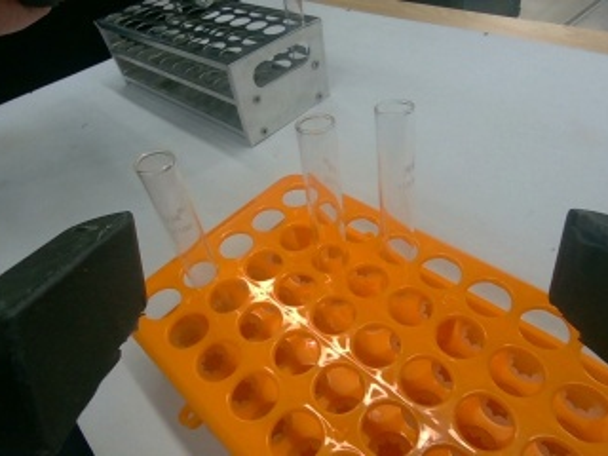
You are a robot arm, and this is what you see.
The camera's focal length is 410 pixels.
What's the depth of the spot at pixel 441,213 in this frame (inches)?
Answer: 11 inches
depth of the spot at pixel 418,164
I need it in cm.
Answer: 31 centimeters
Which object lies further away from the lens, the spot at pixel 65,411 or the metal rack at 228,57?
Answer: The metal rack at 228,57
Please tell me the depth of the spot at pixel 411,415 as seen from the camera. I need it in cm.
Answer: 14 centimeters
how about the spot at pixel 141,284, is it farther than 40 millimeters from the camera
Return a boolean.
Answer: True
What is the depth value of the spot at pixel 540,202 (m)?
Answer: 0.26 meters
